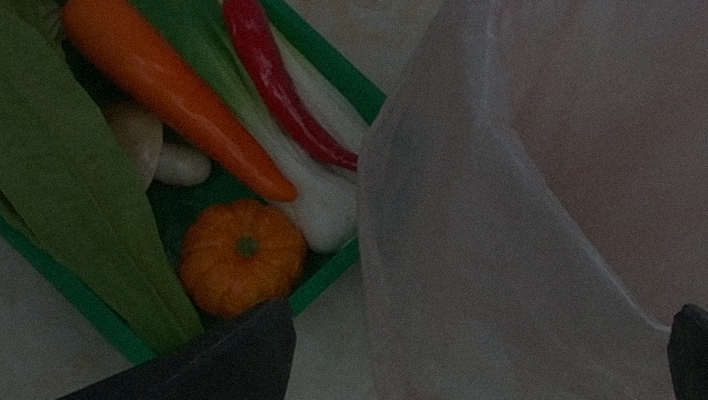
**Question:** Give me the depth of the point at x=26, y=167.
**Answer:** 377 mm

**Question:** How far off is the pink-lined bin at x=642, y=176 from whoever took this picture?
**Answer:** 377 mm

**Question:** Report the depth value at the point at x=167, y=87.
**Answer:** 424 mm

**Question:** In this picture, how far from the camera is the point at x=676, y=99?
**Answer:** 348 mm

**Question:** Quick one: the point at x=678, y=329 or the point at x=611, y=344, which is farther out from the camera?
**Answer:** The point at x=611, y=344

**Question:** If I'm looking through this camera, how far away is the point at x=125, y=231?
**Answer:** 399 mm

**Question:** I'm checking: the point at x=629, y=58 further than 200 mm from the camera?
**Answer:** Yes

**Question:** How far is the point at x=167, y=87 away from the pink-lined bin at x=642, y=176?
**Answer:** 293 mm

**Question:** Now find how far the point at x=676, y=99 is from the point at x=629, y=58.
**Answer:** 36 mm

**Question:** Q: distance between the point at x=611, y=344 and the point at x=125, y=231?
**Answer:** 288 mm

